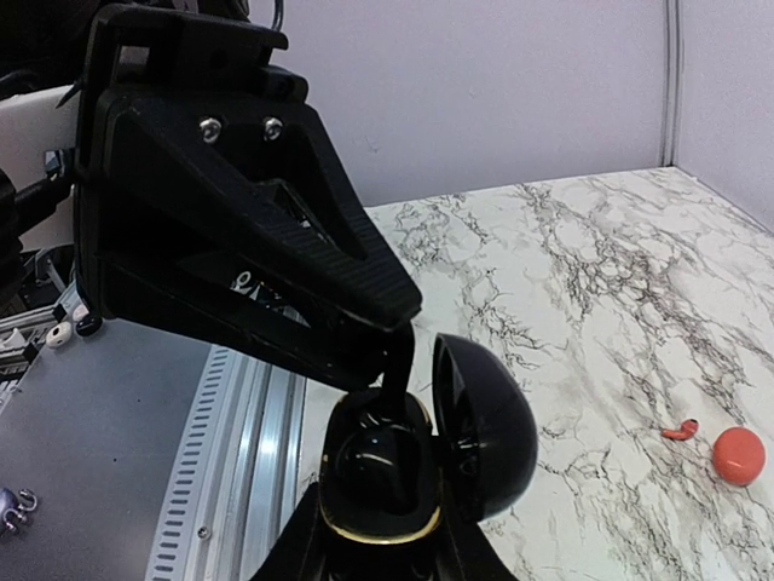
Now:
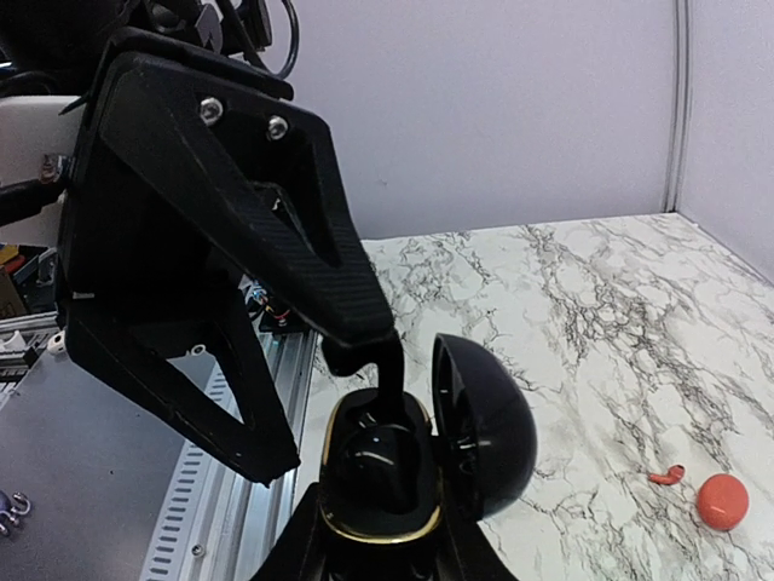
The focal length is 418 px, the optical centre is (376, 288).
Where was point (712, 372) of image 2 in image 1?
[720, 323]
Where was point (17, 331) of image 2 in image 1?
[16, 328]
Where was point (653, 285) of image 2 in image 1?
[655, 238]
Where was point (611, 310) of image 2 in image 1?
[613, 264]
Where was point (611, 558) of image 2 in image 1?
[627, 518]
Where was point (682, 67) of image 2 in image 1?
[672, 19]
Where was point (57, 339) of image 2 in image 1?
[55, 332]
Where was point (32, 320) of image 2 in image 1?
[29, 316]
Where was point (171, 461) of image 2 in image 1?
[173, 444]
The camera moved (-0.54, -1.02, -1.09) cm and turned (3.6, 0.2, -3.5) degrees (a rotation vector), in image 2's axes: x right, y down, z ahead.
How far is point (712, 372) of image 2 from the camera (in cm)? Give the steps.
In image 1: (720, 323)
Lens distortion: too large to triangulate
Depth ≈ 35.1 cm
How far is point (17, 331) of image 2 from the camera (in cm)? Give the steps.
In image 1: (16, 328)
Lens distortion: too large to triangulate
Depth ≈ 60.5 cm
